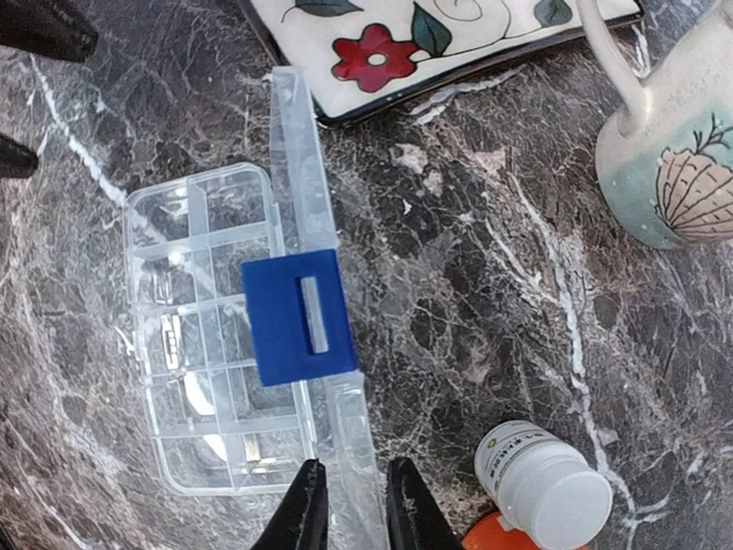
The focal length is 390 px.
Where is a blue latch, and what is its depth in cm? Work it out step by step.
Pixel: (296, 303)
Edge pixels: (287, 256), (309, 378)
Apparent size = sqrt((309 - 287)^2 + (378 - 256)^2) = 124 px
Actual size ≈ 2.4 cm
Depth = focal length * actual size / apparent size = 390 * 2.4 / 124 = 7.5 cm
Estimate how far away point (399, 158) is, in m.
0.161
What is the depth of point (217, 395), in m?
0.152
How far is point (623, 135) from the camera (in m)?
0.128
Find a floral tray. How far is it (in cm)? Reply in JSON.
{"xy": [368, 54], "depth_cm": 15.5}
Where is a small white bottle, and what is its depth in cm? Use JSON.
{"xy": [545, 489], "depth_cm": 9.1}
